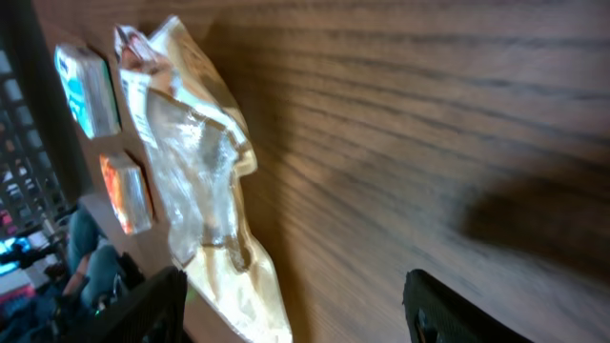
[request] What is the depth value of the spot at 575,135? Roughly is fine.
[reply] 3 in.
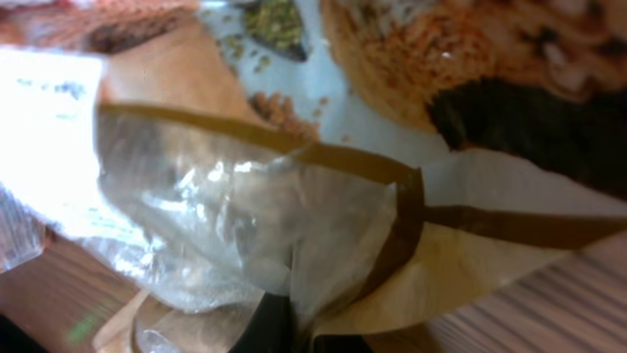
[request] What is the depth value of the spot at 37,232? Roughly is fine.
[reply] 7 in.
